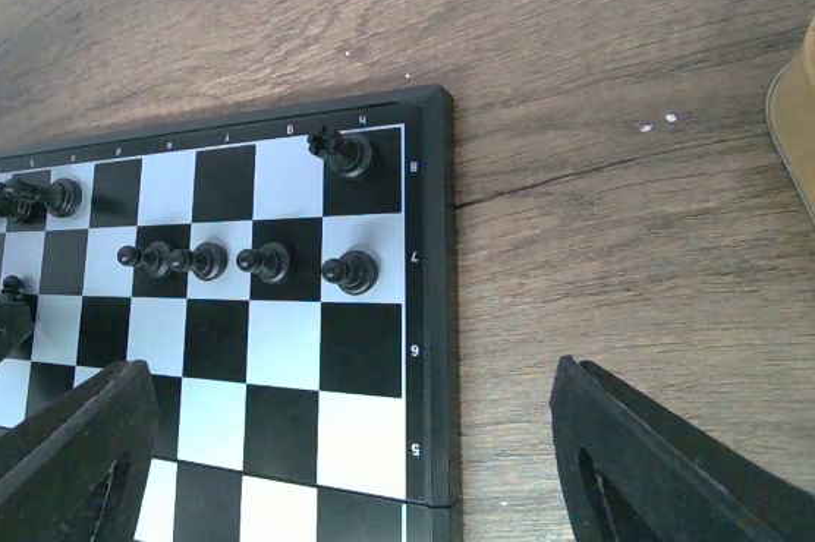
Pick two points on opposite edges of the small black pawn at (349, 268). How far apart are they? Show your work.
Physical span ~ 1.5 cm
Edges: (349, 251), (349, 293)
Apparent span = 293 - 251 = 42 px
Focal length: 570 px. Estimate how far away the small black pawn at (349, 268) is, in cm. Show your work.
Distance from the camera = focal length * physical span / apparent span = 570 * 1.5 / 42 = 20.4 cm
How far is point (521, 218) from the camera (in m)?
0.201
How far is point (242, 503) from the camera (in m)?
0.211
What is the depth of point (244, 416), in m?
0.217
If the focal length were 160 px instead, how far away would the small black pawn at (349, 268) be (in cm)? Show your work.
Distance from the camera = focal length * physical span / apparent span = 160 * 1.5 / 42 = 5.7 cm
